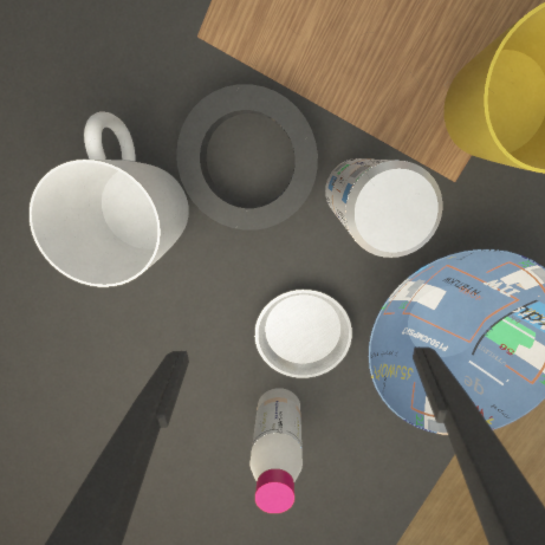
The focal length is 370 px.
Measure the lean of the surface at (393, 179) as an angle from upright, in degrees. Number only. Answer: 90
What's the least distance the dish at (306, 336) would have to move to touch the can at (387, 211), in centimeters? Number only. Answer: 7
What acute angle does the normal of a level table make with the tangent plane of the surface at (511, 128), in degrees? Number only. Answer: 90
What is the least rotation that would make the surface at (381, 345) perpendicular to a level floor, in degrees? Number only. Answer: 41
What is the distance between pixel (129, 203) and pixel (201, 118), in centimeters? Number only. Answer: 10
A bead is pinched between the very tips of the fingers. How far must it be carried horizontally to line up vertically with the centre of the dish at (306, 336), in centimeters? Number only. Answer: 10
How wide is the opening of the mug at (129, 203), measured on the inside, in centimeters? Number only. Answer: 8
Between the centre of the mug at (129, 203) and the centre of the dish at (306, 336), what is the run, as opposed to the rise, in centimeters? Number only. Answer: 18
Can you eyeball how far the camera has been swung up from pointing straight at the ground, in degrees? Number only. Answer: 18
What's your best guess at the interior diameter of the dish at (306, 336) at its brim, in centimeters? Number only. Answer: 9
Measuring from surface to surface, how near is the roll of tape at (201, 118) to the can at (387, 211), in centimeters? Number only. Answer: 1
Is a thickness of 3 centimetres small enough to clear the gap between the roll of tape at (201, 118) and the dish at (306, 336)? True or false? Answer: True.
